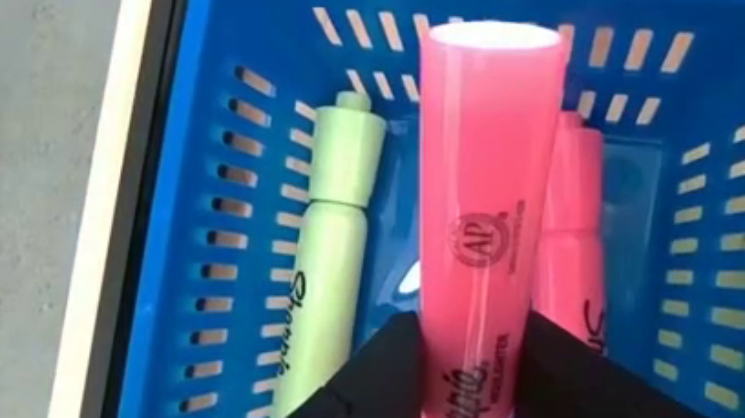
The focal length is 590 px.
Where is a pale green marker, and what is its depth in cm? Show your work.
Position in the image: (322, 252)
Endpoints: (295, 257), (362, 268)
Size in pixels = √((362 − 295)² + (268 − 257)²) = 68 px
True size ≈ 1.7 cm
Depth = focal length × true size ÷ size in pixels = 590 × 1.7 ÷ 68 = 14.8 cm
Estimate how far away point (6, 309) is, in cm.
110.8
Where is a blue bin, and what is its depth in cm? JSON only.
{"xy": [249, 179], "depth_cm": 13.1}
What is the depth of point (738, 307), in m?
0.10
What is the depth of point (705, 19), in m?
0.10
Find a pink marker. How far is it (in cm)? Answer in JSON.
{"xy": [481, 234], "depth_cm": 7.8}
